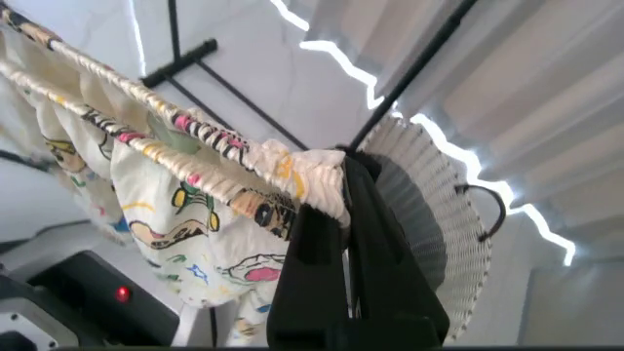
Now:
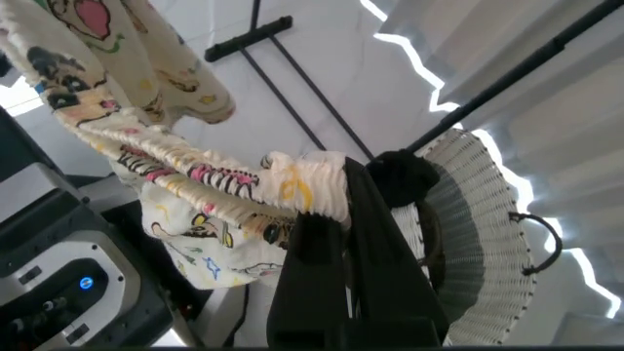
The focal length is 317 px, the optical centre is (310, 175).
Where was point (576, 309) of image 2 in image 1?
[539, 264]
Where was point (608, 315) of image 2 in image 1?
[566, 263]
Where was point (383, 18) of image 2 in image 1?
[306, 27]
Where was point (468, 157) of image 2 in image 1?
[407, 142]
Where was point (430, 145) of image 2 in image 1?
[367, 138]
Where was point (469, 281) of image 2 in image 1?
[434, 260]
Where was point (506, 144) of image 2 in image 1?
[445, 123]
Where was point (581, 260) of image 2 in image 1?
[534, 215]
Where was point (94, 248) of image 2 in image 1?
[13, 318]
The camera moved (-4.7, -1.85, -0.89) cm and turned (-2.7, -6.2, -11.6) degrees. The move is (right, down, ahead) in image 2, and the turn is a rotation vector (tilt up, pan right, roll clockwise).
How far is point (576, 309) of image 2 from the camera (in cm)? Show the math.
In image 1: (539, 264)
Lens distortion: small
Without the rotation = (539, 264) rotated by (2.7, 6.2, 11.6) degrees = (568, 306)
Parallax in x = 568 − 576 = -8 px, too small to triangulate
Depth by eye ≈ 124.8 cm
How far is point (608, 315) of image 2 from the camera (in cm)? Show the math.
In image 1: (566, 263)
Lens distortion: small
Without the rotation = (566, 263) rotated by (2.7, 6.2, 11.6) degrees = (599, 312)
Parallax in x = 599 − 608 = -9 px, too small to triangulate
Depth by eye ≈ 121.1 cm
